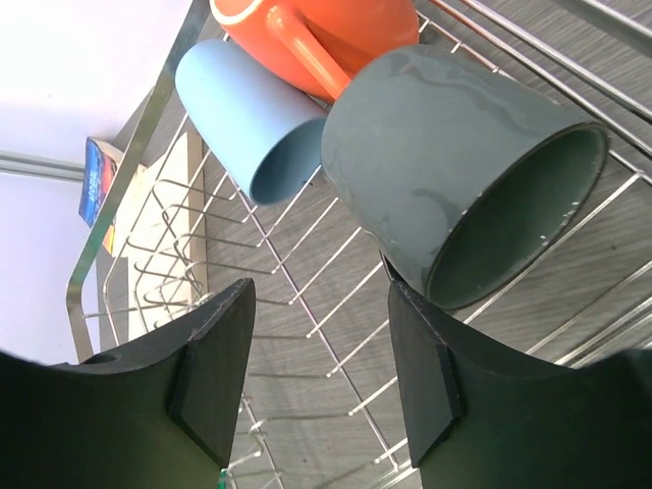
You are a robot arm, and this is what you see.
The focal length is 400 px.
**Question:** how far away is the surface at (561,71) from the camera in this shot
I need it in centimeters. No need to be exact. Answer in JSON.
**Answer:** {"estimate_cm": 21}

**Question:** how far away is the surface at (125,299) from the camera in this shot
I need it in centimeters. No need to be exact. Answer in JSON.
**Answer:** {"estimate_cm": 62}

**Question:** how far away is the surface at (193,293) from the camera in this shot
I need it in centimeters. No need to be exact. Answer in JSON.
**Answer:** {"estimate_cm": 44}

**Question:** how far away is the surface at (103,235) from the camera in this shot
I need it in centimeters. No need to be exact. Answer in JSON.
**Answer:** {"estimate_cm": 36}

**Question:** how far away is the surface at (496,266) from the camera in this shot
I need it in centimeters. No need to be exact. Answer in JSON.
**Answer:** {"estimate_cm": 20}

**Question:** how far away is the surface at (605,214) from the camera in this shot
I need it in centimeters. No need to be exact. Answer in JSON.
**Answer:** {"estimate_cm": 19}

